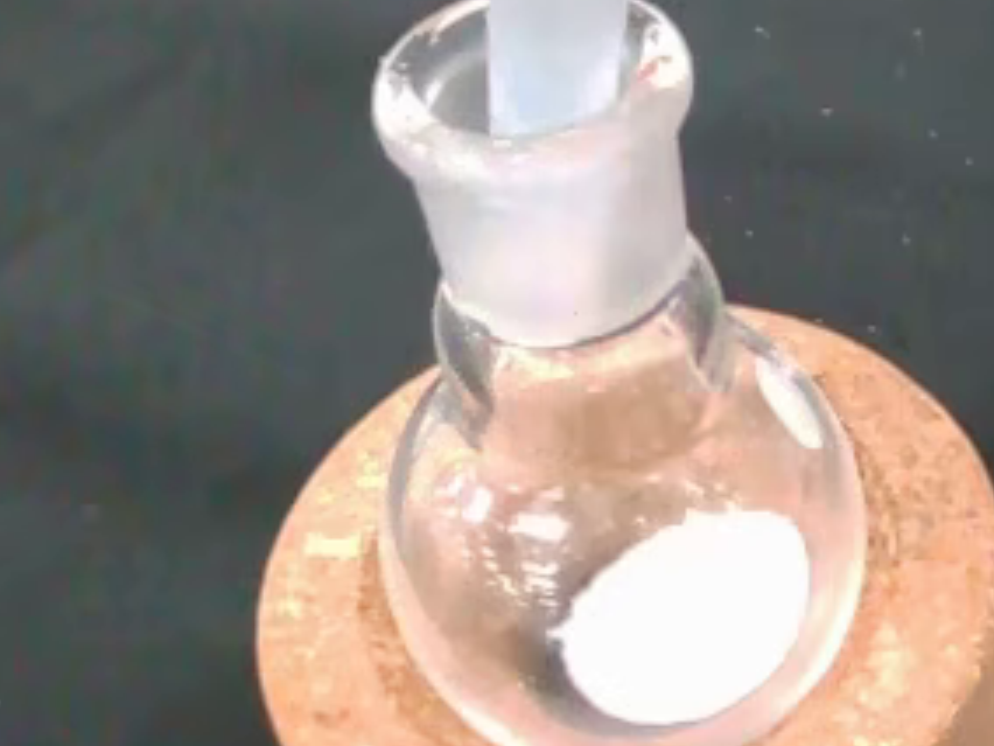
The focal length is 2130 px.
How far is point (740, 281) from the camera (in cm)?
28.9
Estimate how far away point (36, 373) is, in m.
0.289
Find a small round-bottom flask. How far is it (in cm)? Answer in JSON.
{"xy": [621, 544], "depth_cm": 19.2}
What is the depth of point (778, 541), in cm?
19.7
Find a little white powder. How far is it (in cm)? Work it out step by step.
Location: (691, 621)
Edge pixels: (580, 687), (808, 550)
Apparent size = √((808 − 580)² + (687 − 550)²) = 266 px
Actual size ≈ 2.5 cm
Depth = focal length × actual size / apparent size = 2130 × 2.5 / 266 = 20.0 cm
